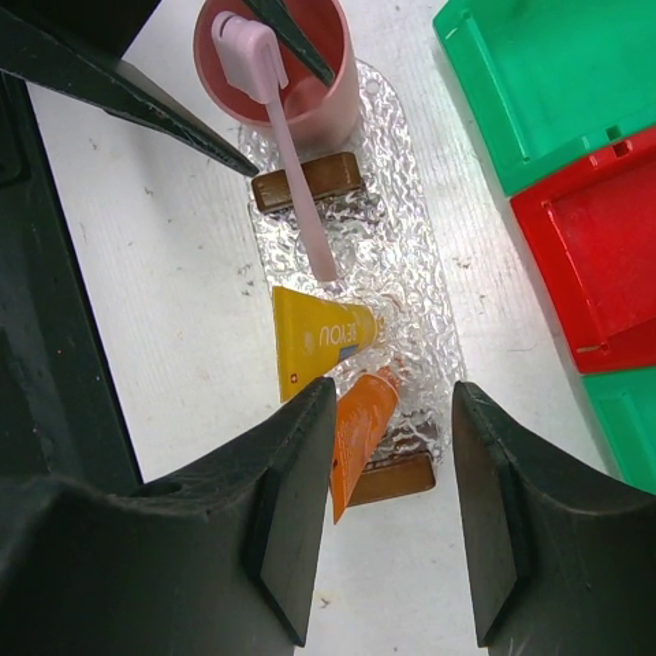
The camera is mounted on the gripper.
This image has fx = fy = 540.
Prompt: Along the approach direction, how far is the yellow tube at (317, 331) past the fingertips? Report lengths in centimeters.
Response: 7.3

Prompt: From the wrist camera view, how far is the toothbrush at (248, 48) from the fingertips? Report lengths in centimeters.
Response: 14.0

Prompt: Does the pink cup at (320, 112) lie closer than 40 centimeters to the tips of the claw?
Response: yes

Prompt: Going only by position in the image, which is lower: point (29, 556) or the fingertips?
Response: point (29, 556)

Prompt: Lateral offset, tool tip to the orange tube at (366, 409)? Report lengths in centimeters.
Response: 1.4 left

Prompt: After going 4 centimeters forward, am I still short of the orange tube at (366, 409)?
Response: yes

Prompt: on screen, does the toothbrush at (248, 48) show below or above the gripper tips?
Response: above

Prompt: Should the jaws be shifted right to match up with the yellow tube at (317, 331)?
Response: no

